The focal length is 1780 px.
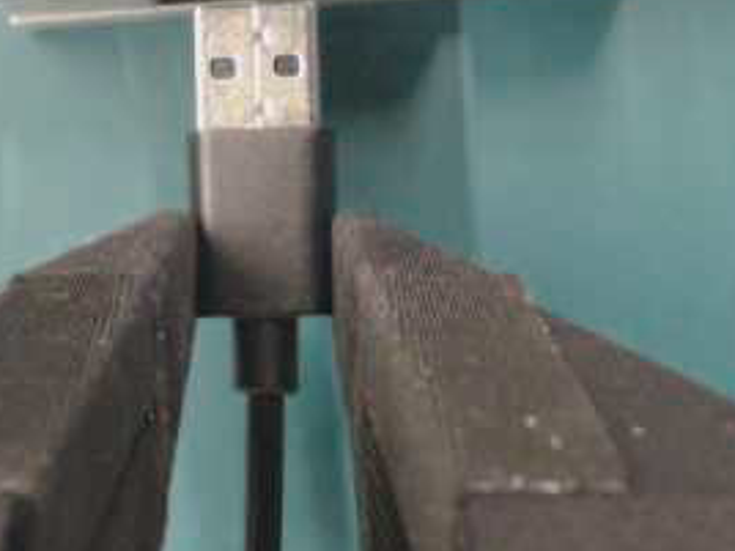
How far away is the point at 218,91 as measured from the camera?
0.102 meters

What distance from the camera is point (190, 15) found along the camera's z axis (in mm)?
96

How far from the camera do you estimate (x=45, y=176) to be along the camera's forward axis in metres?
0.096

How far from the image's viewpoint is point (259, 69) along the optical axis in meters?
0.102

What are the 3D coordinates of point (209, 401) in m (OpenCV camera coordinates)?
(-0.009, 0.007, 0.096)

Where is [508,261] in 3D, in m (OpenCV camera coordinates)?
(0.008, -0.001, 0.096)

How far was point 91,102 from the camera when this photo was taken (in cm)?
9.6

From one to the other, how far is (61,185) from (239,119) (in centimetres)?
1.1

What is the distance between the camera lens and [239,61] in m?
0.102

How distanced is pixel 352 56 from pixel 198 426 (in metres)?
0.022

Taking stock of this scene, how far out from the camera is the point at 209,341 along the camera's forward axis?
9.7 centimetres

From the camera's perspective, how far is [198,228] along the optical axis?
0.099 metres

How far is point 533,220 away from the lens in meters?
0.095

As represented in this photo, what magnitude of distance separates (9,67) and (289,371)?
0.076 ft

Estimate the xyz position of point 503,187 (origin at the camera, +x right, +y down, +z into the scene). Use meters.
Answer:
(0.007, -0.005, 0.095)
